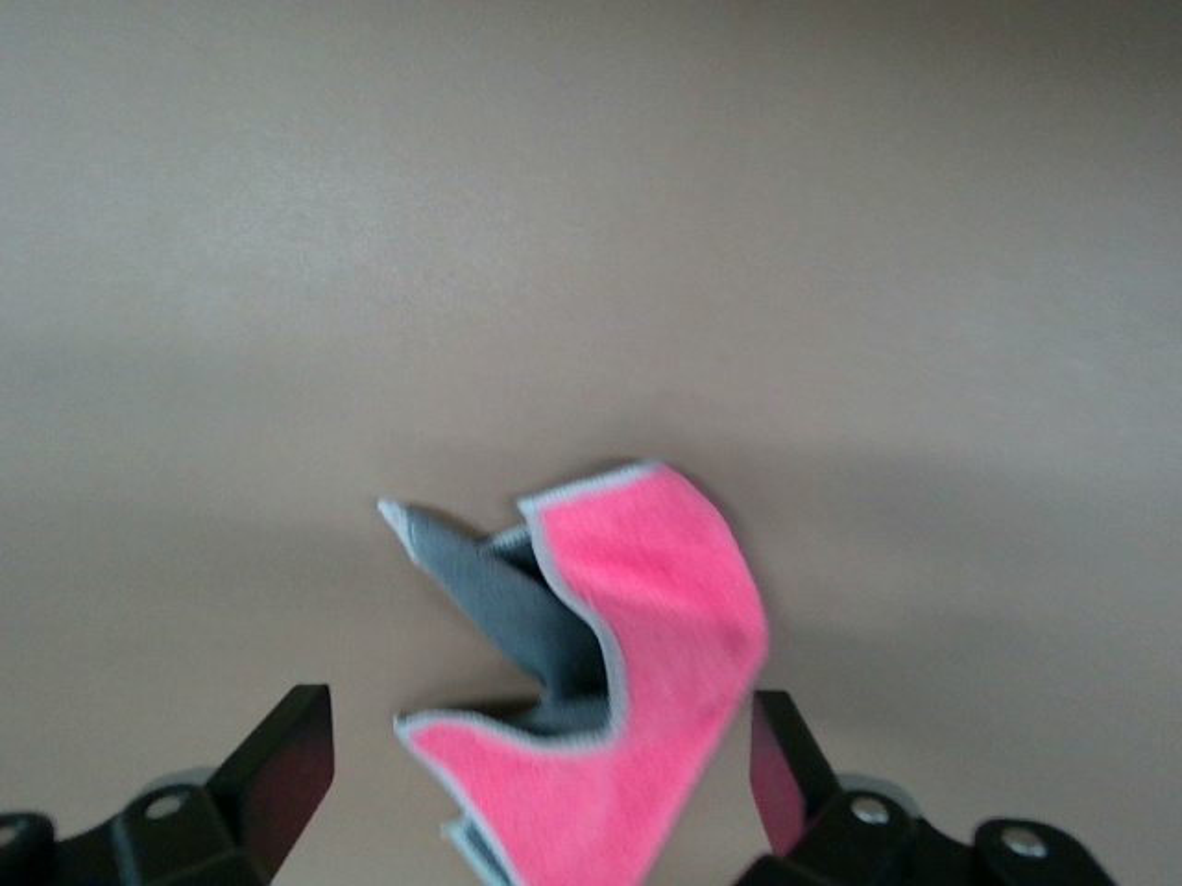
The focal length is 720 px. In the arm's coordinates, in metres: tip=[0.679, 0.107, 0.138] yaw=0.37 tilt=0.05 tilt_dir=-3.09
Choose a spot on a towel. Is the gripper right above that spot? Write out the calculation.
Towel: at (621, 598)
Going straight down, the gripper lands at: (578, 568)
Offset right in the image ≈ 0.017 m
Offset up in the image ≈ -0.011 m
Image right, in the arm's axes = (cos(yaw), sin(yaw)) = (cos(0.37), sin(0.37)) = (0.932, 0.362)
Image up, in the arm's axes = (-sin(yaw), cos(yaw)) = (-0.362, 0.932)
Move = offset right × image right + offset up × image up = 0.017 × (0.932, 0.362) + (-0.011) × (-0.362, 0.932) = (0.020, -0.004) m
New position = tip + move = (0.679, 0.107) + (0.020, -0.004) = (0.699, 0.103) m
Length of the move = √(0.020² + (-0.004)²) = 0.02040 m
Lined up (within 0.02 m)? 0.02040 ≥ 0.02, so no
